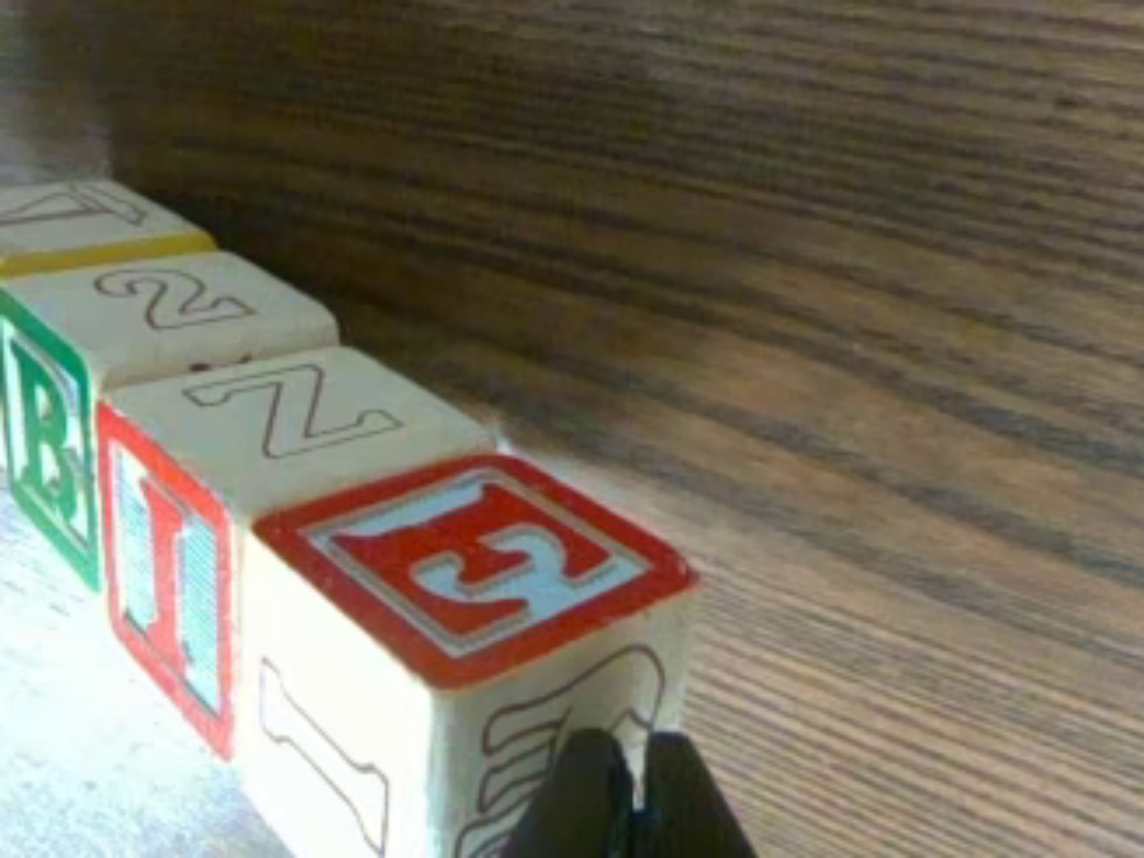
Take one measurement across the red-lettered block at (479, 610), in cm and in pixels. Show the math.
Real size ≈ 4.3 cm
Edge pixels: (267, 812), (594, 501)
Size in pixels = √((594 - 267)² + (812 - 501)²) = 451 px
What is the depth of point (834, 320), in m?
0.124
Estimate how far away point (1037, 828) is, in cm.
12.9
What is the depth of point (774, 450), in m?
0.132
